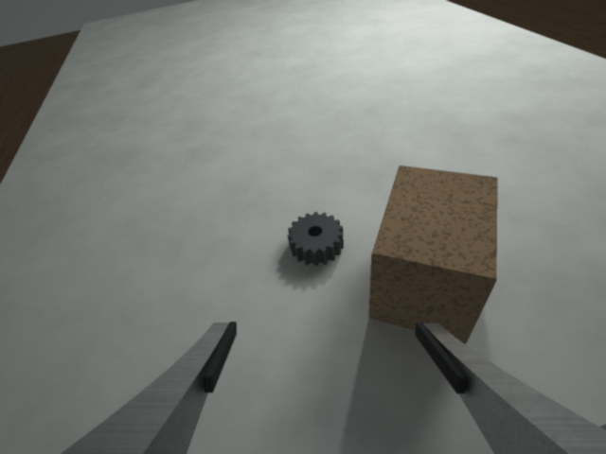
Estimate how far from the lens the spot at 441,16 is. Give it in metres. Format: JSON -> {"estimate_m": 0.68}
What is the true 3D distance from the box at pixel 436,251 to the gear at pixel 315,245, in metres? Format: JSON -> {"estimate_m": 0.11}
What's the distance to the box at pixel 436,251 from the camera position, in metres? Format: JSON -> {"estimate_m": 0.20}
Is the gear at pixel 315,245 less than 0.5 m out from the lens? Format: JSON -> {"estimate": true}
Given the spot at 383,65 and the spot at 83,148, return the one farther from the camera. Format: JSON -> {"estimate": "spot at 383,65"}
